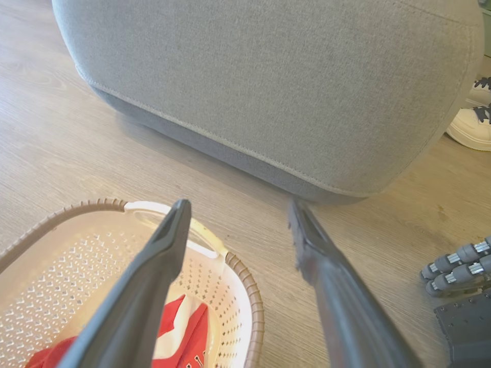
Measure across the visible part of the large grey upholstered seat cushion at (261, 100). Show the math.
Actual size ~ 52.2 cm
Endpoints: (104, 100), (463, 100)
Apparent size = 463 - 104 = 359 px
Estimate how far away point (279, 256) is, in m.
0.406
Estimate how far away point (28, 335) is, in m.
0.252
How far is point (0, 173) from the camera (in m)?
0.427
